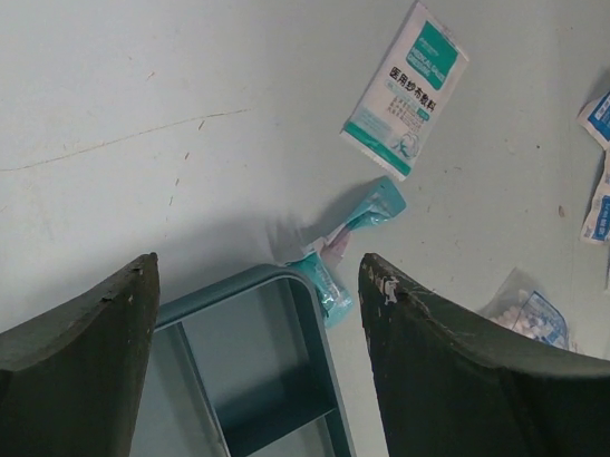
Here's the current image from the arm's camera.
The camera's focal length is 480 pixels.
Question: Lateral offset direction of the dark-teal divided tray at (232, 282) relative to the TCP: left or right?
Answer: Left.

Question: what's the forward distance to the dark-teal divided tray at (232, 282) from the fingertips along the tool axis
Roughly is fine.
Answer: 0.06m.

